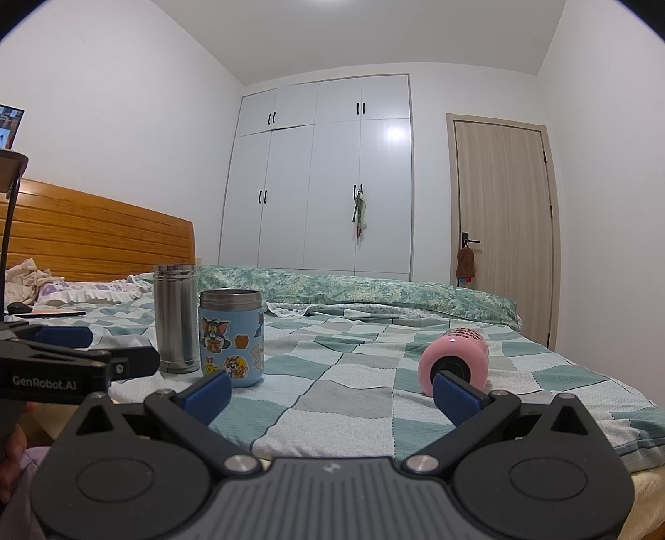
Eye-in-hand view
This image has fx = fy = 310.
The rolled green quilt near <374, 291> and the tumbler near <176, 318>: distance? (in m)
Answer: 0.88m
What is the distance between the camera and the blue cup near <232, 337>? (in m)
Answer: 0.33m
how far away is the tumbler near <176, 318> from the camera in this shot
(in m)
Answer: 0.37m
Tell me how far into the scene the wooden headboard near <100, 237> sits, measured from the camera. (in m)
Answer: 1.39m
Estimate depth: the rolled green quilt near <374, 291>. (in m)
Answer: 1.17m
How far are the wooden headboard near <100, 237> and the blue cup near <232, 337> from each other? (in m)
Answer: 1.69m
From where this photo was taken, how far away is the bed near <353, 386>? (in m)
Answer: 0.37m
